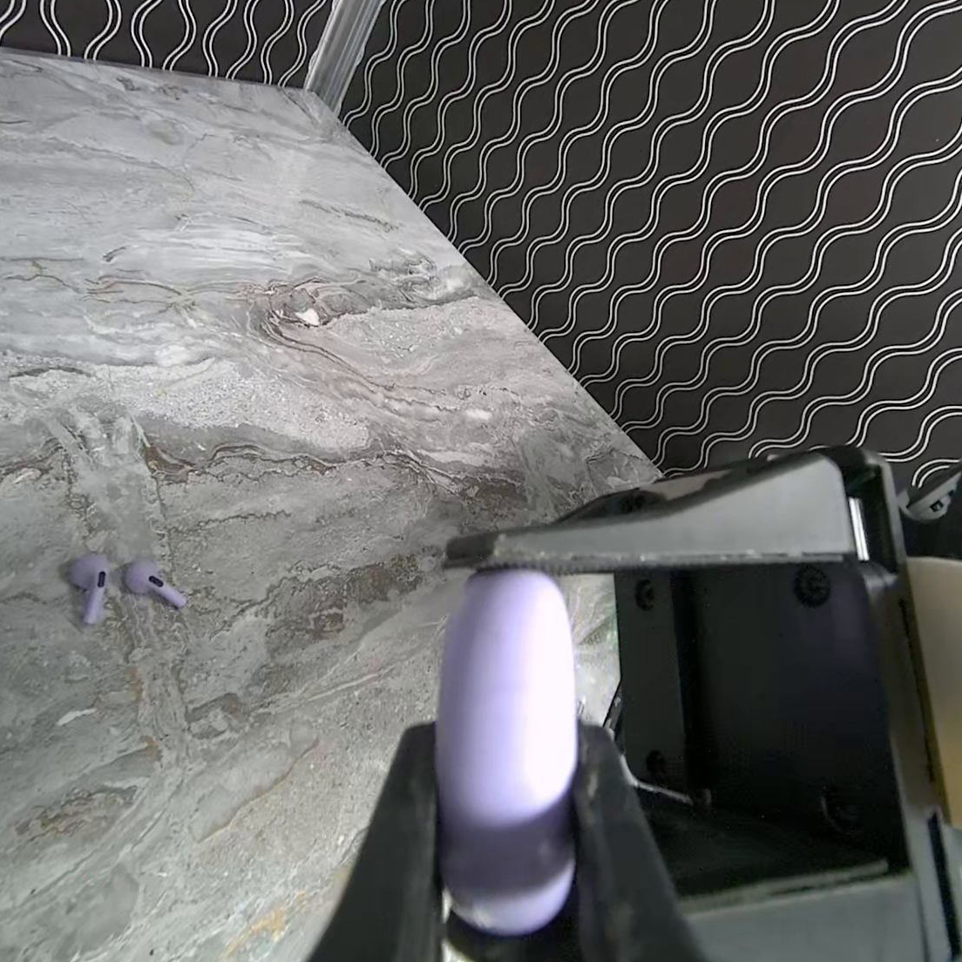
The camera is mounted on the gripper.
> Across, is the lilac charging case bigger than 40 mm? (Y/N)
N
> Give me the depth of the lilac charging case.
I'd estimate 80 mm.
